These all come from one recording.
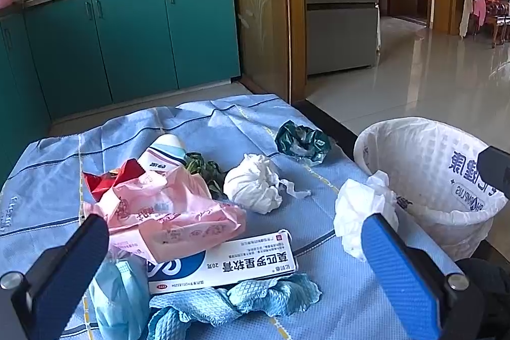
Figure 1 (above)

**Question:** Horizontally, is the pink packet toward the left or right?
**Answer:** Left

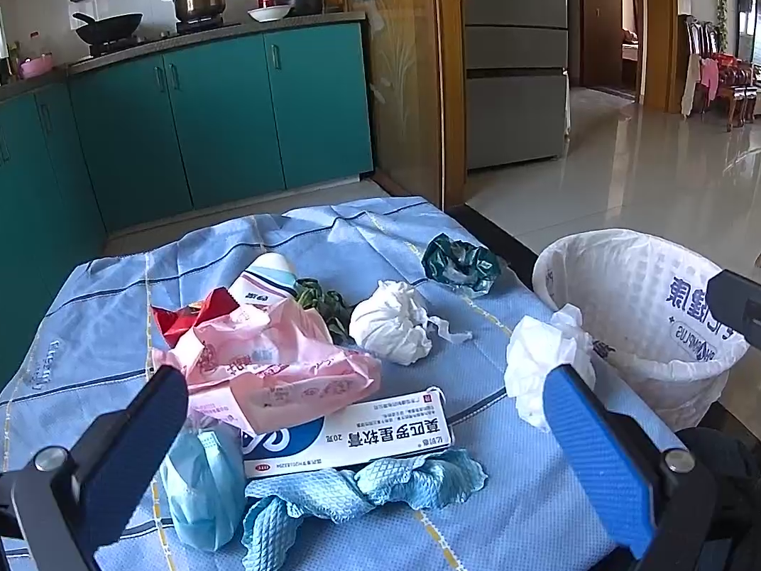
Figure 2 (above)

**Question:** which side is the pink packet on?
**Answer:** Left

